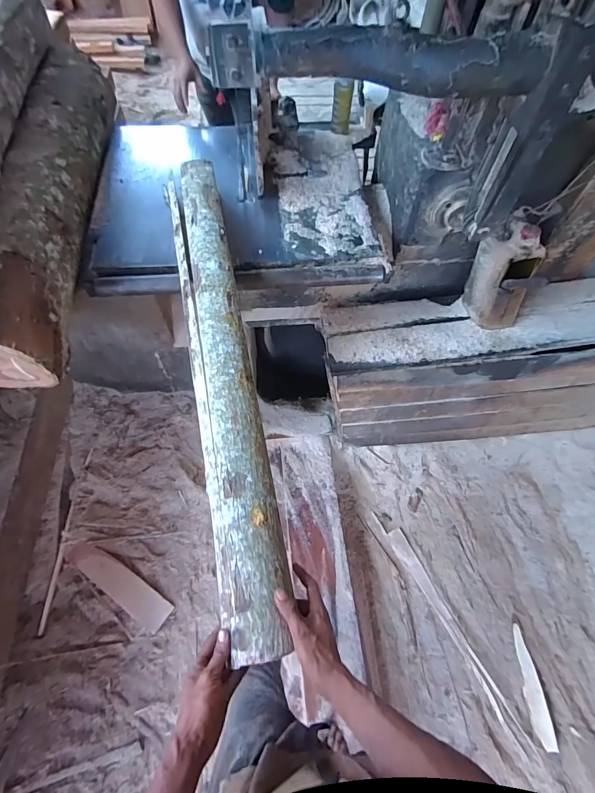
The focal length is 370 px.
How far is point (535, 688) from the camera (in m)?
1.268
